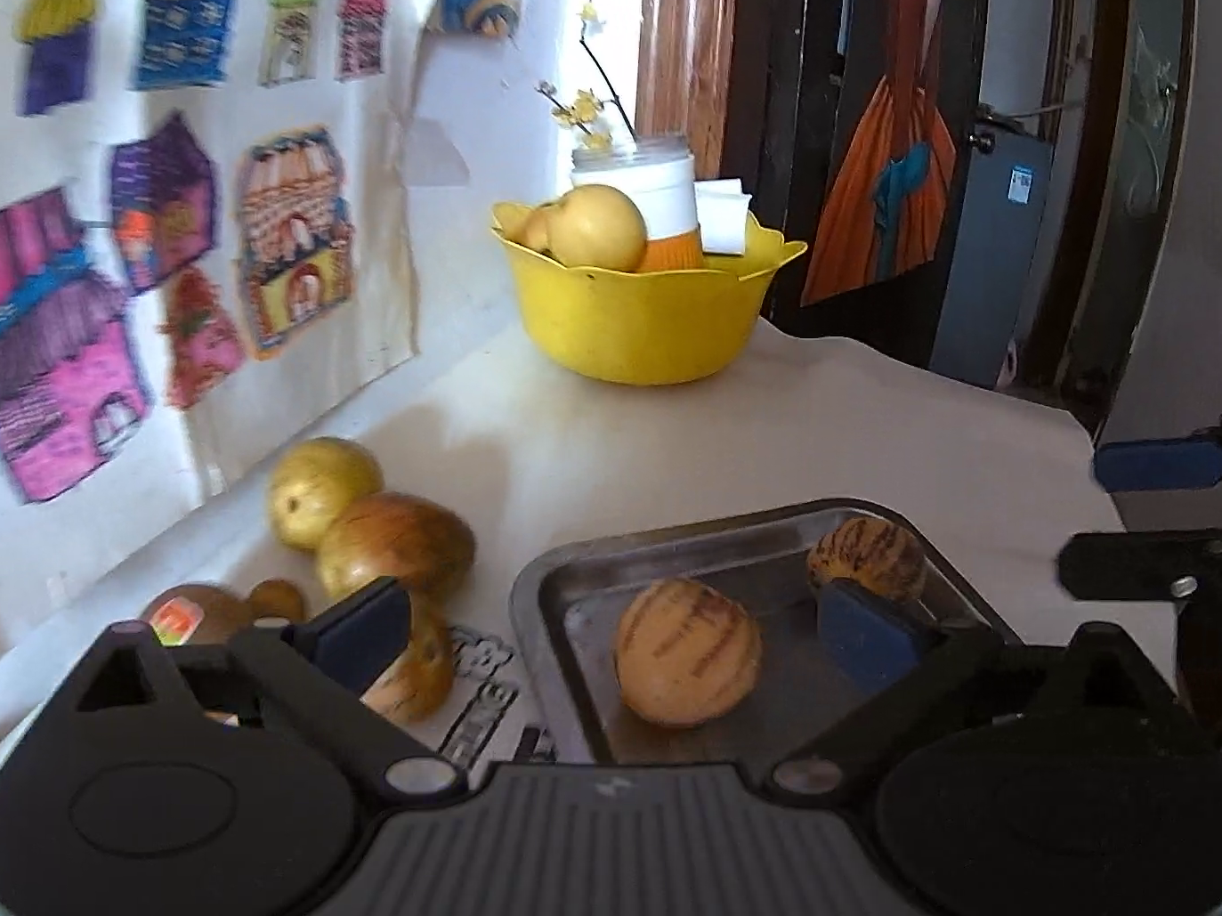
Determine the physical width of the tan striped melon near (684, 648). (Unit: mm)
51
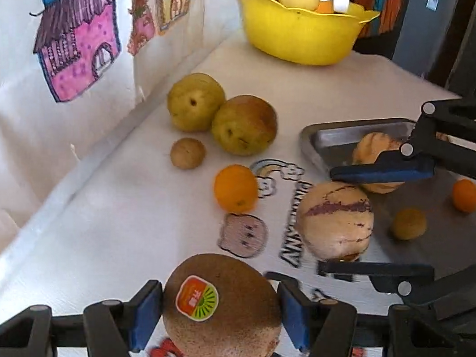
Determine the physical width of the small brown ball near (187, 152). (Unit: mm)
28
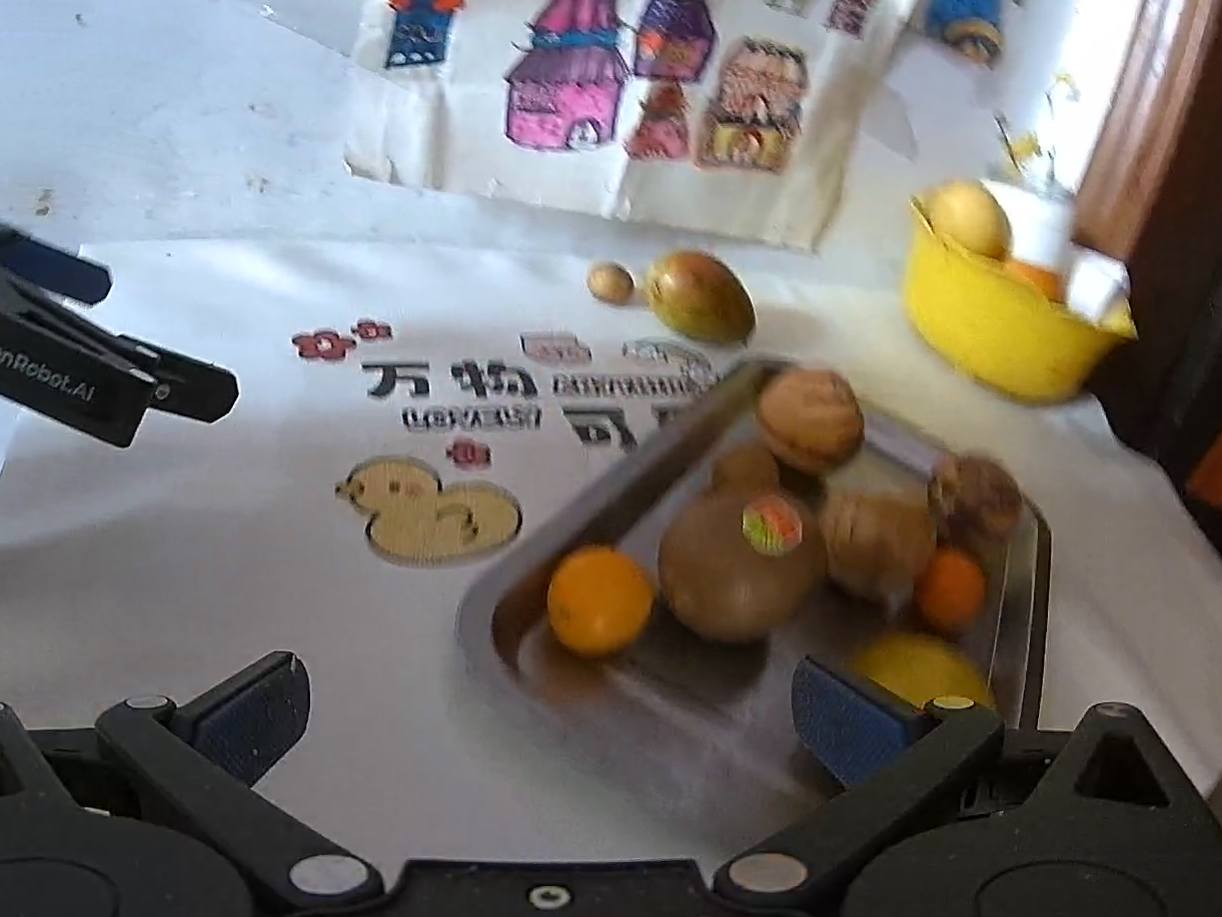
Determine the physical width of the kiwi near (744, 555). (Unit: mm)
52
